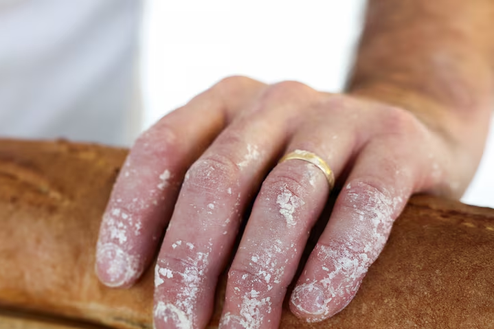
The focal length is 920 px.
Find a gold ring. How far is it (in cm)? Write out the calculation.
Position in the image: (314, 161)
Opposite edges: (290, 151), (335, 180)
Span in pixels = √((335 − 290)² + (180 − 151)²) = 54 px
Actual span ≈ 2.0 cm
Depth = focal length × actual span ÷ span in pixels = 920 × 2.0 ÷ 54 = 34.1 cm
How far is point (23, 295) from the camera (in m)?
0.406
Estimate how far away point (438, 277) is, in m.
0.343
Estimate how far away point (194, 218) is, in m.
0.336
